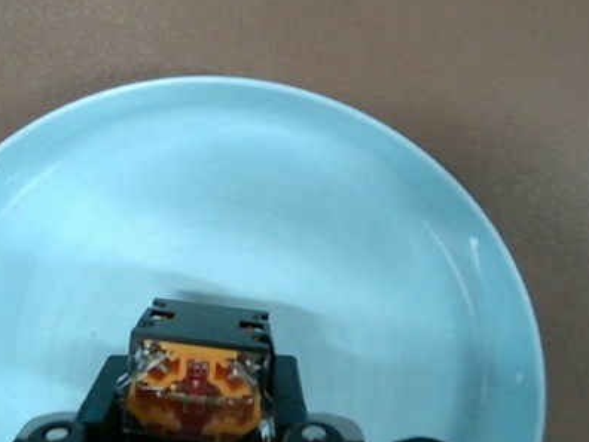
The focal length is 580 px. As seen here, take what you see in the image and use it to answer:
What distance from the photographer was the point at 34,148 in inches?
5.81

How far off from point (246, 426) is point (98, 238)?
0.224 ft

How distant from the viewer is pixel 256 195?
0.530 ft

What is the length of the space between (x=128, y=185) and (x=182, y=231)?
2.0 cm

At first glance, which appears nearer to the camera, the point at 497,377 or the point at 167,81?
the point at 167,81

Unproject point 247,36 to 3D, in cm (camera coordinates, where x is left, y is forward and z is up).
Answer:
(1.3, 16.2, 5.3)

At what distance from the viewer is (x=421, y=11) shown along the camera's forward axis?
0.541ft

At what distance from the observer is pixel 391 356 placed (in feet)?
0.571

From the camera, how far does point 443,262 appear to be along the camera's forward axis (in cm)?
16.8

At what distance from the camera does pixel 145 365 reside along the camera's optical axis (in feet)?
0.422

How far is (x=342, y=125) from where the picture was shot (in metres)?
0.155

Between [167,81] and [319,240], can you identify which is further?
[319,240]

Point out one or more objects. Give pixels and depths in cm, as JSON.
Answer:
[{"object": "blue plate", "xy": [201, 198], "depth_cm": 16.0}, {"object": "orange switch", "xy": [197, 386], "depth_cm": 12.8}]

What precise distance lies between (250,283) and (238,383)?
4.2 centimetres

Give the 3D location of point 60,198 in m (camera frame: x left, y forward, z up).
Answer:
(0.066, 0.156, 0.006)

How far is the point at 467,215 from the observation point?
162mm

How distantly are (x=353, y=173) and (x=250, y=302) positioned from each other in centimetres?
4.7
